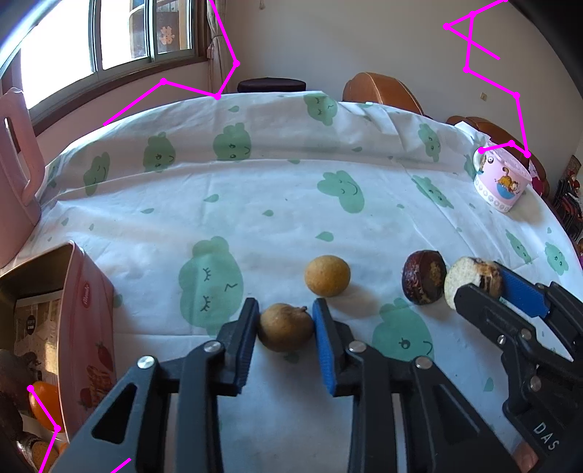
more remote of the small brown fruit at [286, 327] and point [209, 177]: point [209, 177]
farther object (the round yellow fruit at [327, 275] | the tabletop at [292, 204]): the tabletop
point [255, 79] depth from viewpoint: 63.4 in
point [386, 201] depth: 7.8 in
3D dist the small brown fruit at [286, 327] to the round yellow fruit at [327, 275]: 1.6 in
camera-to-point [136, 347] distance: 4.0 in
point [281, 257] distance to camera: 6.0 in
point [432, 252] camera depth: 5.0 in
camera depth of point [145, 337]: 4.2 in
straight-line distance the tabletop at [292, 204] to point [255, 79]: 83.1 in
